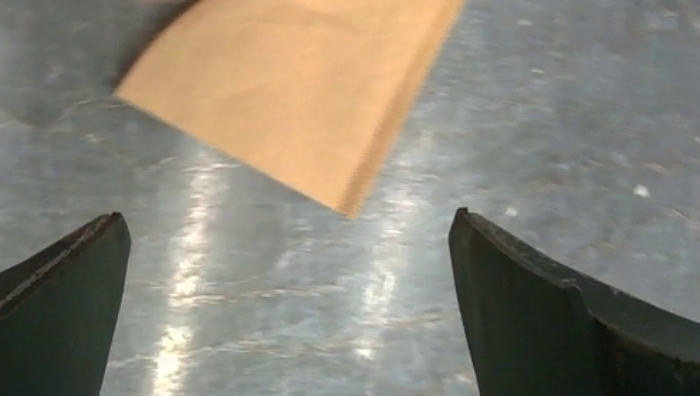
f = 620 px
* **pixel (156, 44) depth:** 0.221 metres
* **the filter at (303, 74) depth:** 0.251 metres
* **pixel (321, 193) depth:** 0.272 metres
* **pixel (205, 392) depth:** 0.271 metres
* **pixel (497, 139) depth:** 0.315 metres
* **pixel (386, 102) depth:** 0.275 metres
